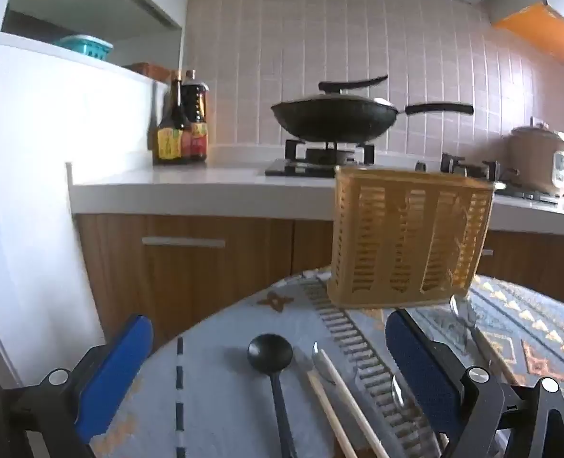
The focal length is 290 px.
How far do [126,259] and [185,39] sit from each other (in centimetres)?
83.8

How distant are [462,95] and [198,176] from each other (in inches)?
39.93

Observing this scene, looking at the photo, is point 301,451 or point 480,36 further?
point 480,36

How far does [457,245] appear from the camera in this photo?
0.934ft

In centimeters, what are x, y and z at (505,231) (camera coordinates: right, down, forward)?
(41.0, 0.2, 42.6)

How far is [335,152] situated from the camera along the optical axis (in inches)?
25.90

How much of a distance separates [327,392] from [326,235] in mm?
280

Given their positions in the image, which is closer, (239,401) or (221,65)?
(239,401)

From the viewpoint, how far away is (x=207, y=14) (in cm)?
82.8

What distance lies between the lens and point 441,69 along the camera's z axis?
0.86m

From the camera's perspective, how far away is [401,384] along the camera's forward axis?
0.20m

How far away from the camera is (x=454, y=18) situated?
2.575 feet

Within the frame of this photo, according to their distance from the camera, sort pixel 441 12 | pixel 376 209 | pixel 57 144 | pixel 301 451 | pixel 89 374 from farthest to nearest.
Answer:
pixel 441 12
pixel 57 144
pixel 376 209
pixel 301 451
pixel 89 374

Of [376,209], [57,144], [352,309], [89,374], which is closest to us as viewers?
[89,374]

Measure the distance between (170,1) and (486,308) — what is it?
3.615 feet

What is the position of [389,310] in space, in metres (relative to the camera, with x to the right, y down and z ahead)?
(0.121, 0.090, 0.304)

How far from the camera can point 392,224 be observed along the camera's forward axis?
0.28m

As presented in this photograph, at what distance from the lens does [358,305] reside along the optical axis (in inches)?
12.12

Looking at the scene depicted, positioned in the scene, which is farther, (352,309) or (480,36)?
(480,36)

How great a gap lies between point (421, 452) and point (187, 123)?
32.48 inches

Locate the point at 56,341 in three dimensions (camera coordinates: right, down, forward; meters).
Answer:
(-0.391, 0.197, 0.373)

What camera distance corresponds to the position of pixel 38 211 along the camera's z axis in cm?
34.5

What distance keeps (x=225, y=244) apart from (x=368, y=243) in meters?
0.24
